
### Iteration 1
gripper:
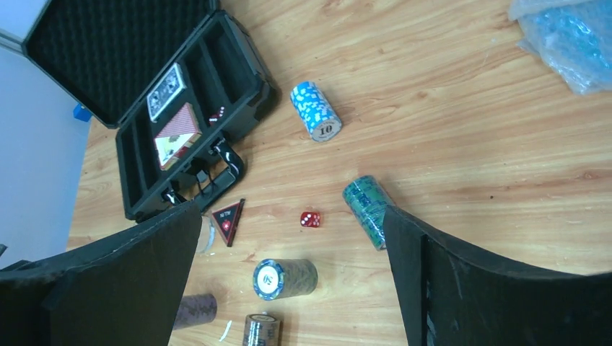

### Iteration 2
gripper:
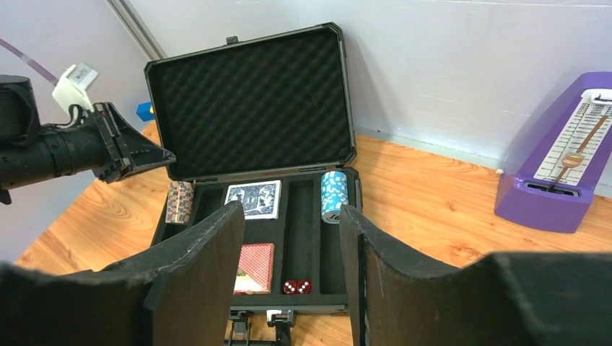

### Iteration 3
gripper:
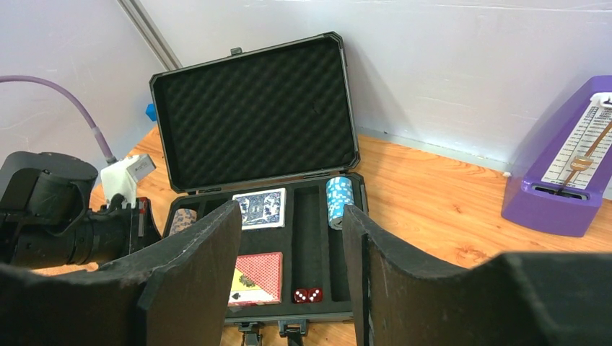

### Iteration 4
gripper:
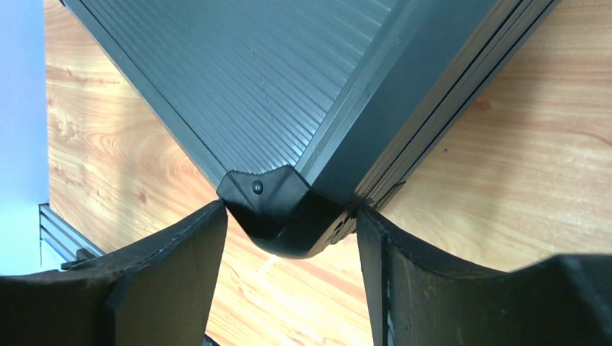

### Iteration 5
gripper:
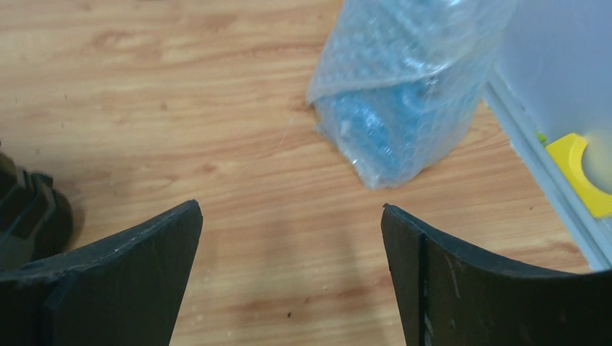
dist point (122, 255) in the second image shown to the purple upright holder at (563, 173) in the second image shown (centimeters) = 67
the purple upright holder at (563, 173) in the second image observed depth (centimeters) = 35
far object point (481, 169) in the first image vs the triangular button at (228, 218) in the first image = triangular button at (228, 218) in the first image
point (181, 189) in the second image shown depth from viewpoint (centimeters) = 52
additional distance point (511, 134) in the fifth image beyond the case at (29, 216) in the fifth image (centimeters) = 12
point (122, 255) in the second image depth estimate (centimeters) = 56
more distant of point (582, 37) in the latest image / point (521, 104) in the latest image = point (521, 104) in the latest image
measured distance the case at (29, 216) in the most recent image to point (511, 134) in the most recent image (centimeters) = 39
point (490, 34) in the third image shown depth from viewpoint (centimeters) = 37
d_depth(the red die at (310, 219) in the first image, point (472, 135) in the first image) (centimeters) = 6
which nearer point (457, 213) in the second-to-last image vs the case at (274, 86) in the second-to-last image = case at (274, 86) in the second-to-last image
